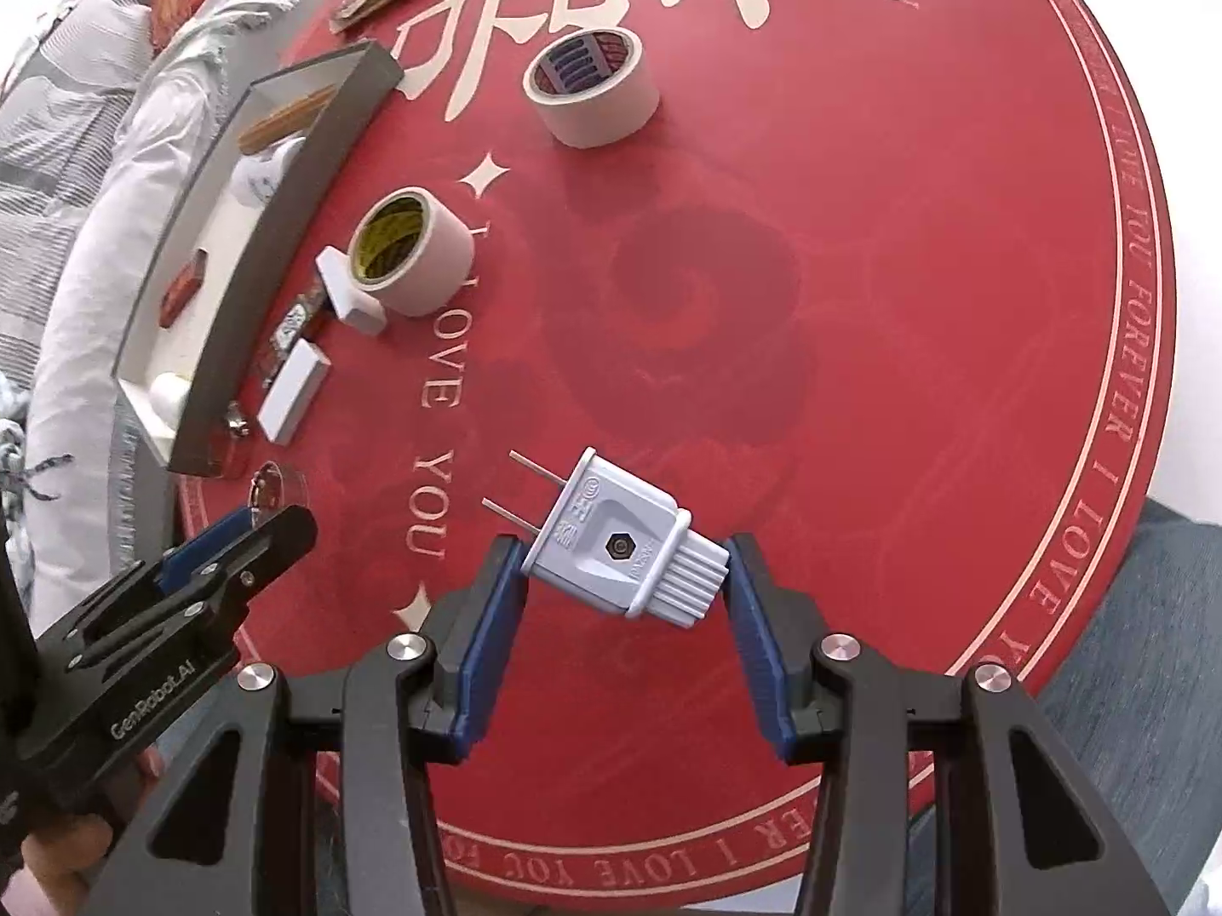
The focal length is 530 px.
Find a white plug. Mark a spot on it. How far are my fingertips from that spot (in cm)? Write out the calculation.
Where the fingertips would meet: pixel (629, 555), depth: about 12.9 cm
White plug: pixel (616, 542), depth: about 11.1 cm
Ahead = object depth - fingertip depth = 11.1 - 12.9 = -1.8 cm
Right of the fingertips: about -0.3 cm
Down from the fingertips: about -0.8 cm
Total distance = sqrt(ahead^2 + right^2 + down^2) = sqrt((-1.8)^2 + (-0.3)^2 + (-0.8)^2) = 2.0 cm
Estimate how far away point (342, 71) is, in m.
0.278
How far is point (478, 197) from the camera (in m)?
0.218
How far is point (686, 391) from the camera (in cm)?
17.0
